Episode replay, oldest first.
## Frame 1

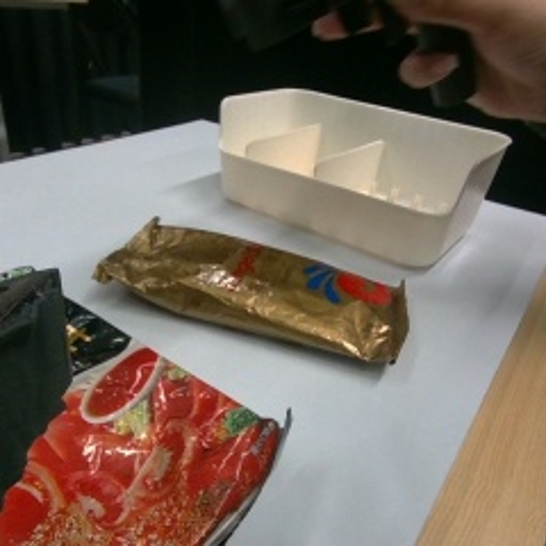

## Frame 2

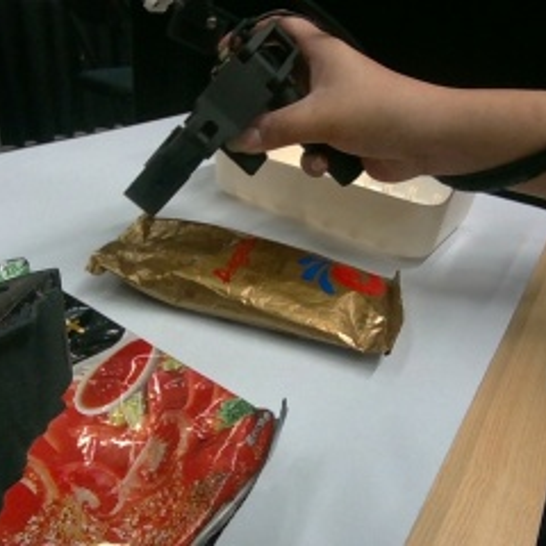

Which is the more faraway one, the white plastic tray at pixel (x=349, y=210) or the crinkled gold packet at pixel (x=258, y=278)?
The white plastic tray.

